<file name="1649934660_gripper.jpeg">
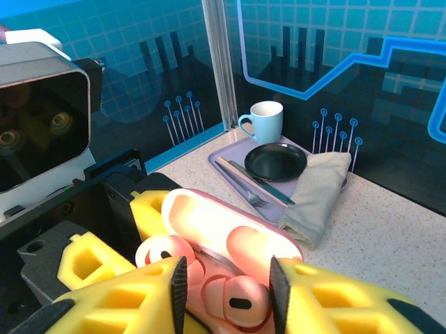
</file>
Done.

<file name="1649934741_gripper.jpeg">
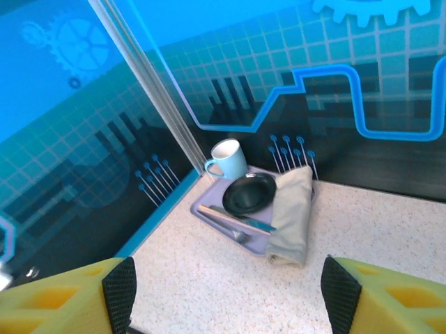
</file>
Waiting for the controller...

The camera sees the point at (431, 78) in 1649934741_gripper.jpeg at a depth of 39.1 centimetres.
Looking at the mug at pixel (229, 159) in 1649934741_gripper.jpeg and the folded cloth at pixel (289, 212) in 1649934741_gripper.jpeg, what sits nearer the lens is the folded cloth.
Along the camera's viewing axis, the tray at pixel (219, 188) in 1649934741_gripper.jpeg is 80.6 centimetres out.
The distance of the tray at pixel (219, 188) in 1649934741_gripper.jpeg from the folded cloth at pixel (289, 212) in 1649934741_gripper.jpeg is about 25.7 centimetres.
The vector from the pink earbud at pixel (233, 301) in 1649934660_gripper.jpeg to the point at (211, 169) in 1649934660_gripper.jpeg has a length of 62.8 centimetres.
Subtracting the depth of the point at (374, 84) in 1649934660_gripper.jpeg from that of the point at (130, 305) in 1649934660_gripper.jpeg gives -42.4 centimetres.
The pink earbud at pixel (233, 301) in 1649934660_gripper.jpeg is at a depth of 8.8 centimetres.
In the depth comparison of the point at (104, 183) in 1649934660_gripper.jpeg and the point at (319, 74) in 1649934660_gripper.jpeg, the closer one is the point at (104, 183) in 1649934660_gripper.jpeg.
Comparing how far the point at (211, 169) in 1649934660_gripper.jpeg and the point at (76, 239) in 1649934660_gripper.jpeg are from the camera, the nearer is the point at (76, 239) in 1649934660_gripper.jpeg.
